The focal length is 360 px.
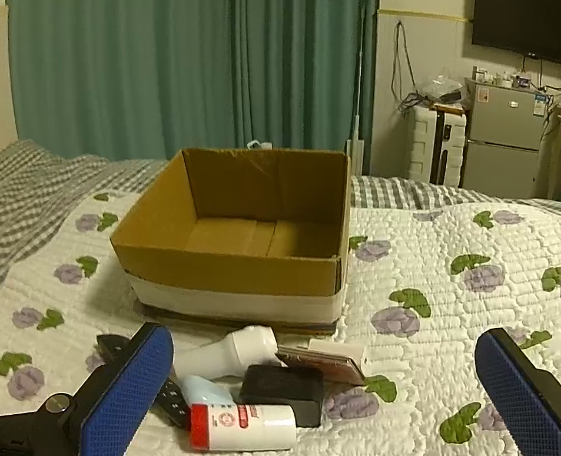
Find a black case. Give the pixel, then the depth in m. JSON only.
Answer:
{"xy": [284, 389], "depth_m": 0.270}

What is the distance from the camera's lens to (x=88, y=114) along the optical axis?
123.9 cm

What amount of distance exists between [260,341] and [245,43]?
7.363 ft

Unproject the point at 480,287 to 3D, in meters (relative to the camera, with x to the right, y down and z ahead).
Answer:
(0.217, 0.066, 0.351)

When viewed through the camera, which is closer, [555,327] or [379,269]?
[555,327]

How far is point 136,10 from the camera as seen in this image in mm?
1288

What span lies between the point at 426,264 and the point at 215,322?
0.251 metres

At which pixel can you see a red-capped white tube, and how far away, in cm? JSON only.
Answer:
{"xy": [244, 426], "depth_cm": 22.7}

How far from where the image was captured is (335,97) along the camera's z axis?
216.8 cm

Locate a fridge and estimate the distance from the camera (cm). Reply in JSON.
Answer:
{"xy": [503, 139], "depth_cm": 152.0}

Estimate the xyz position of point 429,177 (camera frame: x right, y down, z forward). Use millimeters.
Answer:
(748, -255, 1714)

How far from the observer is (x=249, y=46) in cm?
215.5

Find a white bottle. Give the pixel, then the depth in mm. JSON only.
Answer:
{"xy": [232, 351], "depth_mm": 308}

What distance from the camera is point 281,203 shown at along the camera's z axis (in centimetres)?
47.7

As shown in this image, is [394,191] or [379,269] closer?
[379,269]

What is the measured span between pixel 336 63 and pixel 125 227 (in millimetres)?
2064

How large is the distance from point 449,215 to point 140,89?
1.438 metres

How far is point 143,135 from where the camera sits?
1.544 m

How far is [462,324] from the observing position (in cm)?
33.2

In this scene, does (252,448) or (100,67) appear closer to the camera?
(252,448)

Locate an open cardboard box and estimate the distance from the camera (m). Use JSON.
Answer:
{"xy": [238, 233], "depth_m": 0.486}

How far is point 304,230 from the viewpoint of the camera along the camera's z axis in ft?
1.575
